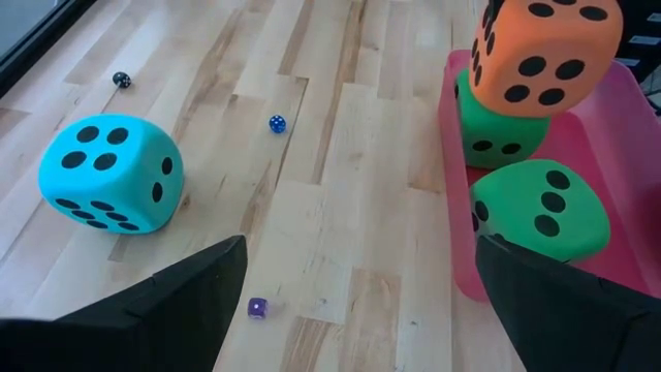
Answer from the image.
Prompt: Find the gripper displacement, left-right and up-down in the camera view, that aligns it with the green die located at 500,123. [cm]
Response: 13.7 centimeters right and 0.9 centimeters up to line up with the green die located at 500,123.

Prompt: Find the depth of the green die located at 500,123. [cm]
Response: 29.4 centimeters from the camera.

